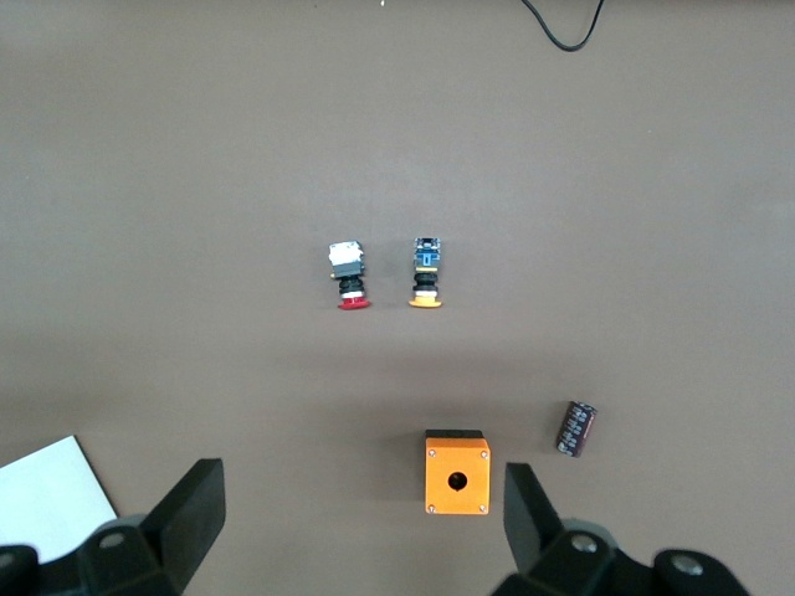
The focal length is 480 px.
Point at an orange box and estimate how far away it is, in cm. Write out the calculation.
Pixel: (456, 453)
Edges: (426, 472), (488, 472)
Apparent span = 488 - 426 = 62 px
Real span ≈ 7.0 cm
Depth = focal length × real span / apparent span = 480 × 7.0 / 62 = 54.2 cm
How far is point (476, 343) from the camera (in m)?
0.59
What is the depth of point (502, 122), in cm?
57.2
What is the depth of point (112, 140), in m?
0.59
